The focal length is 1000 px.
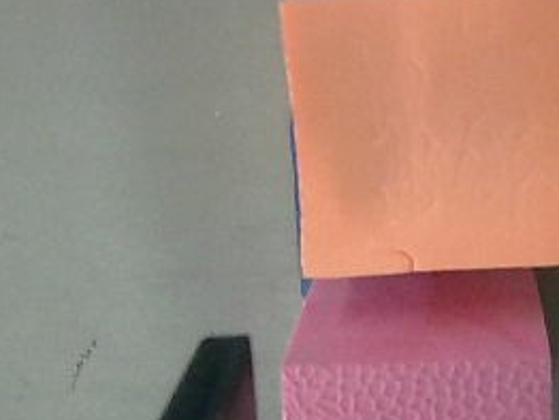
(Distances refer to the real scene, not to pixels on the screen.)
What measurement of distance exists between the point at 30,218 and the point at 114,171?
0.03m

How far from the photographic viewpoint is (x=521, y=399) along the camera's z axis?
22.2 centimetres

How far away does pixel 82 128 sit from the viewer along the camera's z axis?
280 millimetres

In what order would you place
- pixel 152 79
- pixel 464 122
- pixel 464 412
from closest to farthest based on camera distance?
1. pixel 464 122
2. pixel 464 412
3. pixel 152 79

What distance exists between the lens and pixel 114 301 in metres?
0.29

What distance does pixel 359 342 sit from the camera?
23.7 centimetres

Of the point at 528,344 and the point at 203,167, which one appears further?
the point at 203,167

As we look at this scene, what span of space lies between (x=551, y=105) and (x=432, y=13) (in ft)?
0.10

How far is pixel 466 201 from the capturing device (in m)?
0.21

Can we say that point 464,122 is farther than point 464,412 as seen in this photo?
No

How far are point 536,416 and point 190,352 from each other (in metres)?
0.11

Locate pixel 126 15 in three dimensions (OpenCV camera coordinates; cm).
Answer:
(-3.9, -5.1, 26.7)

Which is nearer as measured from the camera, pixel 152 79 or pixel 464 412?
pixel 464 412

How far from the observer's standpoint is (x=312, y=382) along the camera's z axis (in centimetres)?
22.9

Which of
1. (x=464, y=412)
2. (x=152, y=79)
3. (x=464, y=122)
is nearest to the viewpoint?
(x=464, y=122)

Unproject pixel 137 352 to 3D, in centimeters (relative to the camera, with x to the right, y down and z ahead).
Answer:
(-3.9, 4.0, 29.9)

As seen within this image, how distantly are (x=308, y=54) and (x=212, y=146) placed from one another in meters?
0.07

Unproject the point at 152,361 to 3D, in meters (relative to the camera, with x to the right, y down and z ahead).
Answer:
(-0.035, 0.043, 0.299)

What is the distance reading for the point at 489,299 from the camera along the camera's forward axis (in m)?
0.25

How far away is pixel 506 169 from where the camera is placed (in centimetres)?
20.6

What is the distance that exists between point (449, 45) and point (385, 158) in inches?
1.10

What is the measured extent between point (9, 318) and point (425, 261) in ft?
0.45

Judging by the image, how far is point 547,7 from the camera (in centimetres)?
19.3
